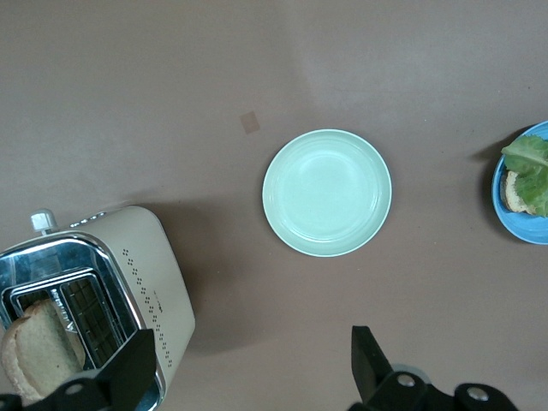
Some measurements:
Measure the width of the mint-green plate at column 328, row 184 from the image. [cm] 19.9 cm
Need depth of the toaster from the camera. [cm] 36.7 cm
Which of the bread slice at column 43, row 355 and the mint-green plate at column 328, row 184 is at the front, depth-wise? The bread slice
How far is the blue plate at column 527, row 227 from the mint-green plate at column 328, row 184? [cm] 33.6 cm
